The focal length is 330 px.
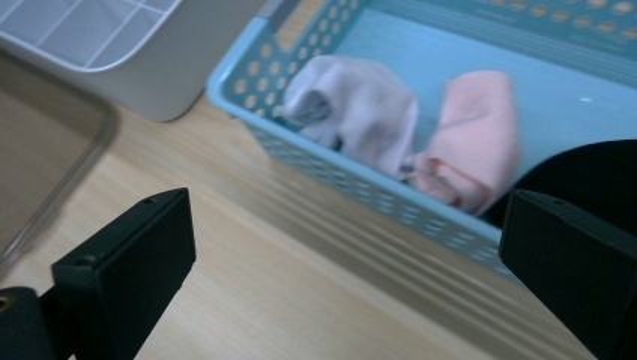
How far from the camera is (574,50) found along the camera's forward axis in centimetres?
24.8

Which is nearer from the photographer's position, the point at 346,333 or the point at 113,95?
the point at 346,333

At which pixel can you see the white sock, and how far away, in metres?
[353,105], 0.182 metres

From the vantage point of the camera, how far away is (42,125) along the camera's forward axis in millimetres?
312

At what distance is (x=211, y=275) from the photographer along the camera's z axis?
0.232 m

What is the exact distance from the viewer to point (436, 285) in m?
0.207

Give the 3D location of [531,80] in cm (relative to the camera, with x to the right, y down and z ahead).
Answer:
(16.4, -7.6, 24.9)

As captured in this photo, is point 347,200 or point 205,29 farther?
point 205,29

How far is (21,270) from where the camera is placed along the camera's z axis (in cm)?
25.7

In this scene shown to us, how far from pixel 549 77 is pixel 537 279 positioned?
23.0 centimetres

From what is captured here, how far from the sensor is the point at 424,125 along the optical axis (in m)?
0.249

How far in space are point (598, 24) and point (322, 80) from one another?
213 millimetres

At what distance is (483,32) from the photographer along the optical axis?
0.266m

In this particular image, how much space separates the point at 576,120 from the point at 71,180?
1.328 feet

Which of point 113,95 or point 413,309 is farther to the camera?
point 113,95

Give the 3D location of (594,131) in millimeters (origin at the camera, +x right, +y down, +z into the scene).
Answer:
(194, -34, 227)

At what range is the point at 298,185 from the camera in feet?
0.812

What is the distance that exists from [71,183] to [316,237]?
0.728 feet
